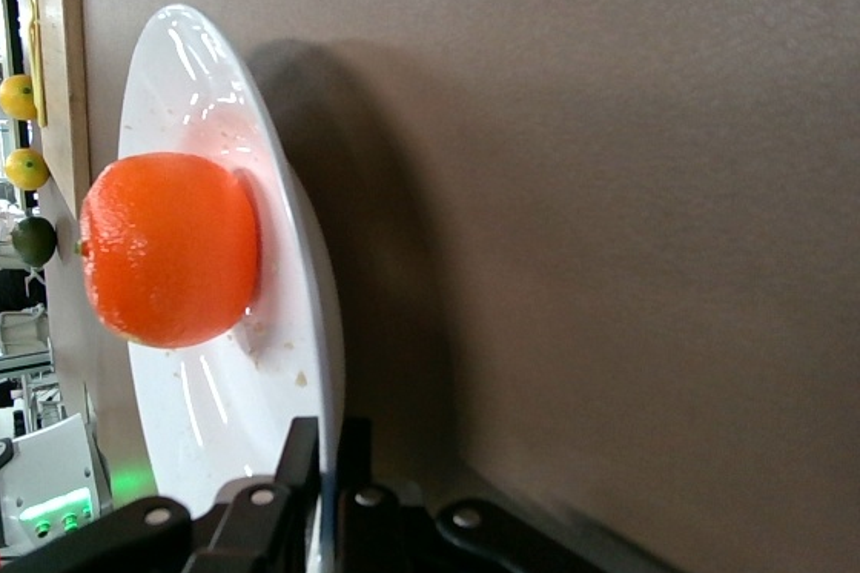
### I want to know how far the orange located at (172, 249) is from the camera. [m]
Roughly 0.188 m.

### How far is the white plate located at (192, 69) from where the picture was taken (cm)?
Roughly 21.1 cm.

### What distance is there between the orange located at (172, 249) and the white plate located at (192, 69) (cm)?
Roughly 6.7 cm.

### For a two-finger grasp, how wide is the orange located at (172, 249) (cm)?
Roughly 6.1 cm.

